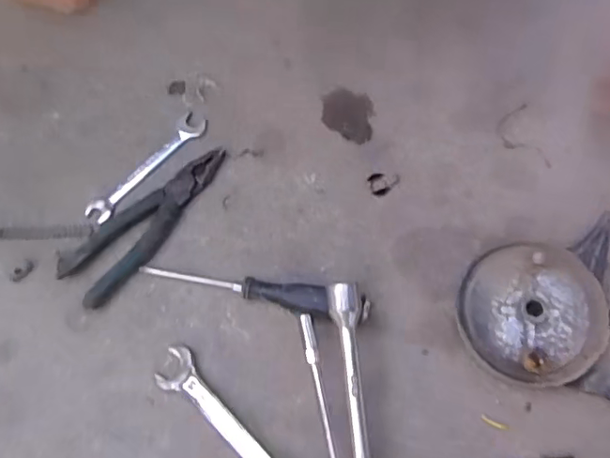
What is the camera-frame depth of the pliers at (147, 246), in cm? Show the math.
Edge pixels: (58, 279), (225, 150)
Actual size across the view ≈ 20.1 cm
Apparent size = √((225 − 58)² + (279 − 150)²) = 211 px
Focal length ≈ 560 px
Distance from the camera = focal length × actual size / apparent size = 560 × 20.1 / 211 = 53.3 cm
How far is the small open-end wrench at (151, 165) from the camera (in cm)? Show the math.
Edge pixels: (90, 222), (203, 116)
Actual size across the view ≈ 15.3 cm
Apparent size = √((203 − 90)² + (222 − 116)²) = 155 px
Distance from the camera = focal length × actual size / apparent size = 560 × 15.3 / 155 = 55.3 cm
